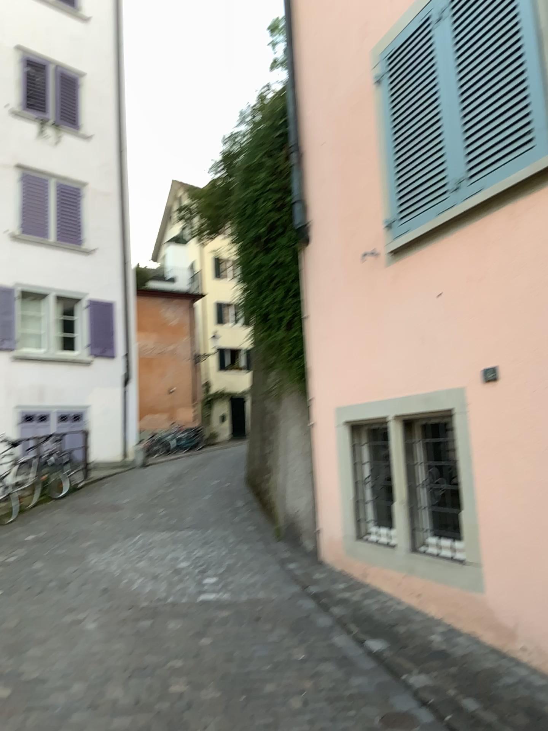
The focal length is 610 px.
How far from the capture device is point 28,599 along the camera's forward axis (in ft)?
14.7

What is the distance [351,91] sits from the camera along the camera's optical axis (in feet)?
16.2

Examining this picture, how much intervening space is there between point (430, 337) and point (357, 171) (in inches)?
64.7

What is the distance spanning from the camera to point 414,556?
4160mm

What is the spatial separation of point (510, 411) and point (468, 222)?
3.88 feet

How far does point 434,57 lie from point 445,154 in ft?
2.20

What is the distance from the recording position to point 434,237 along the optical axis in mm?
4004

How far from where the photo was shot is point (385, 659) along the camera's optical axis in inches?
134

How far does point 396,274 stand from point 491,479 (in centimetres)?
162

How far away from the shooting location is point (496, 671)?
315 centimetres

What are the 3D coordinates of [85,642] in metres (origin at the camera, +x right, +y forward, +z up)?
(-1.15, 3.69, -1.69)

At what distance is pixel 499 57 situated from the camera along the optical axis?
3.41 m

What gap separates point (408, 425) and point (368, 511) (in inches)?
38.8

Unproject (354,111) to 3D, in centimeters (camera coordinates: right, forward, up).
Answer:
(63, 487, 201)

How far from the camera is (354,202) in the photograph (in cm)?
488

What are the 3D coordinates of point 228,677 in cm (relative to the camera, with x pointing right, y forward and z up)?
(-25, 326, -167)

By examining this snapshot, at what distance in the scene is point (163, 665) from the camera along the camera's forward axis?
11.1ft

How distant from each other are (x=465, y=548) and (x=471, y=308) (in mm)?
1437
